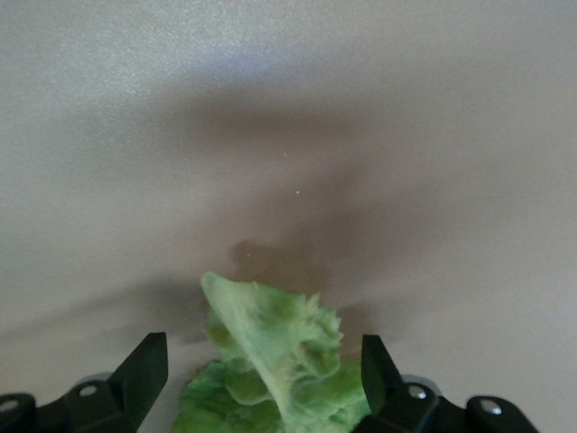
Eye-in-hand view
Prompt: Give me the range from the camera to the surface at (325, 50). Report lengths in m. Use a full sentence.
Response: The surface at (325, 50) has a depth from the camera of 0.128 m.

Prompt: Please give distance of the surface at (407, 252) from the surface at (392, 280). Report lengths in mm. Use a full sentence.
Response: Between the surface at (407, 252) and the surface at (392, 280), the distance is 16 mm.

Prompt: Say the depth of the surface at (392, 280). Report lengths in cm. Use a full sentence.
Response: Relative to the camera, the surface at (392, 280) sits at a depth of 16.7 cm.

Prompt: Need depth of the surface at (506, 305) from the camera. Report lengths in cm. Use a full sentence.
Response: The surface at (506, 305) sits 18.0 cm from the camera.

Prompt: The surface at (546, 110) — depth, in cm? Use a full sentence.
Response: The surface at (546, 110) appears at a camera distance of 14.5 cm.

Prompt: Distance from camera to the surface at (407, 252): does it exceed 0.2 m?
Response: no

